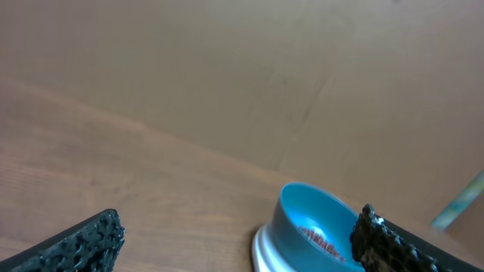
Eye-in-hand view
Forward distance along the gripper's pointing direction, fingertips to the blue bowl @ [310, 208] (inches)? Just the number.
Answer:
10.7
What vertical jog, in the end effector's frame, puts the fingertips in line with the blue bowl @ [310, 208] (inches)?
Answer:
9.5 down
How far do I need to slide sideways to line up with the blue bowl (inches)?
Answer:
4.8 right
